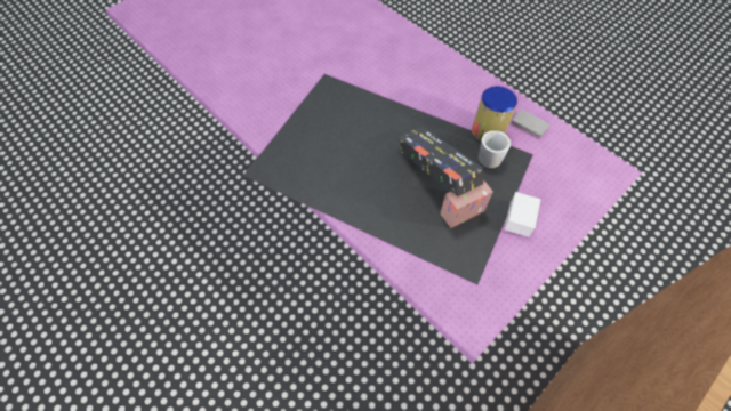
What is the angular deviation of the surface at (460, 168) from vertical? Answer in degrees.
67°.

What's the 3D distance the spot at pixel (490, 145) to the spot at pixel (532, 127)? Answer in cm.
12 centimetres.

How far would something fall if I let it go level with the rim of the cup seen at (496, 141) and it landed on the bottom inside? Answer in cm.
5 centimetres.

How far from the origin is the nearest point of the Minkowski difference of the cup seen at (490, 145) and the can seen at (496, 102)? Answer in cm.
1 centimetre.

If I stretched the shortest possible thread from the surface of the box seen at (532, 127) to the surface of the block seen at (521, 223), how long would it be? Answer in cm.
18 centimetres.

